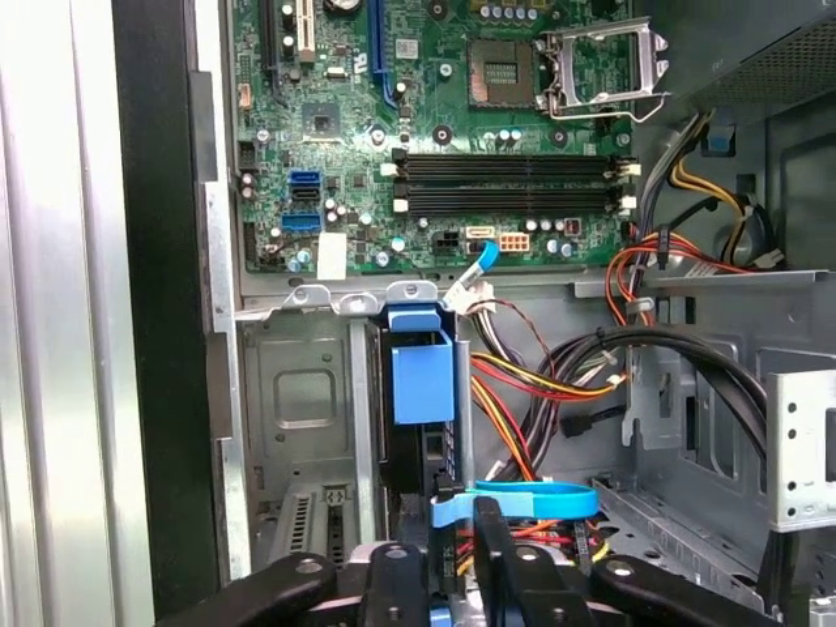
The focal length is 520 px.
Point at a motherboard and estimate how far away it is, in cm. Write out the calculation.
Pixel: (396, 131)
Endpoints: (237, 137), (630, 137)
Apparent span = 630 - 237 = 393 px
Real span ≈ 24.2 cm
Distance from the camera = focal length * real span / apparent span = 520 * 24.2 / 393 = 32.0 cm
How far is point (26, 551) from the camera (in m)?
0.30
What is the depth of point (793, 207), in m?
0.34
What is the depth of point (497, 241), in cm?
31.4
